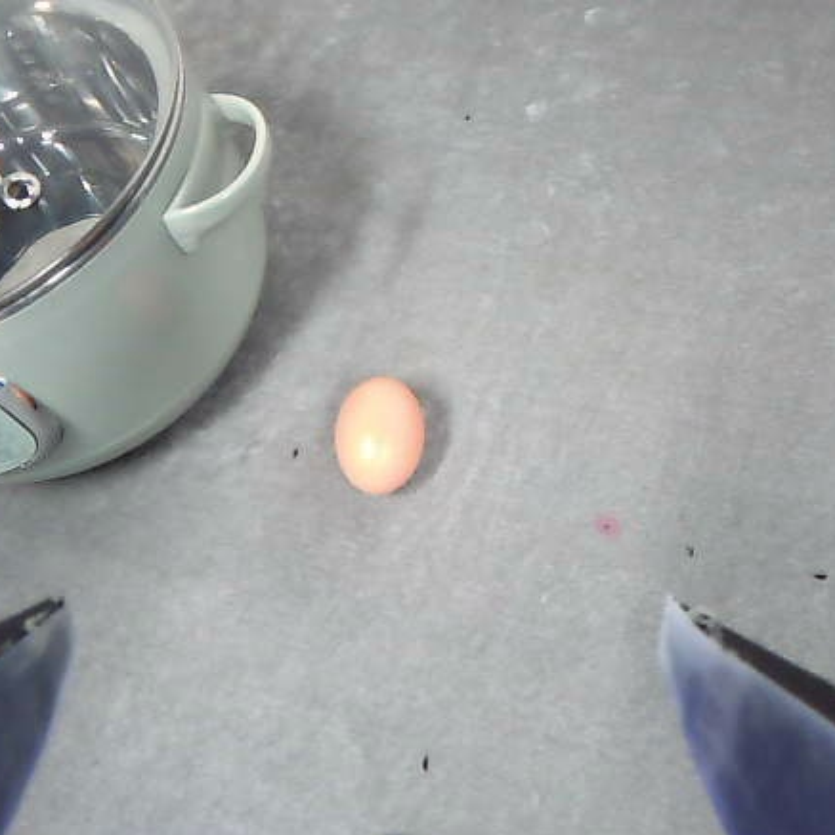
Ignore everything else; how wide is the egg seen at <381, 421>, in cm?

Looks like 4.1cm.

